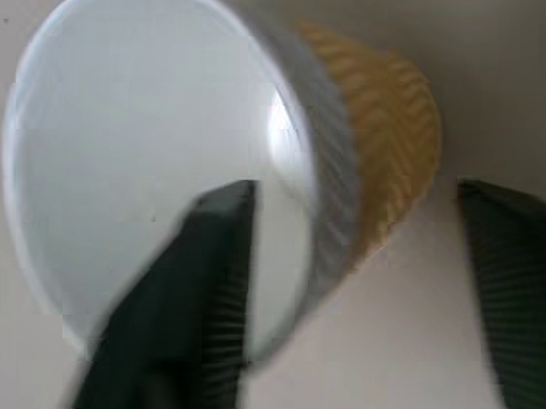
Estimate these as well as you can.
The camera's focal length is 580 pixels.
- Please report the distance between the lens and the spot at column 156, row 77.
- Approximately 0.13 meters.
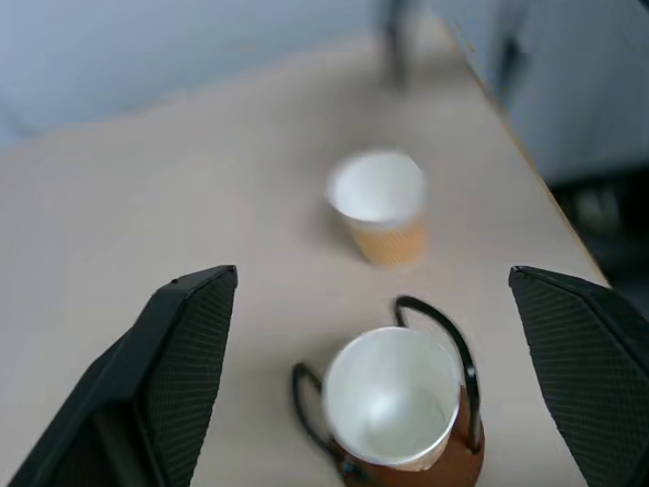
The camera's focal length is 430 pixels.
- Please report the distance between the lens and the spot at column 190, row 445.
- Approximately 0.07 meters.
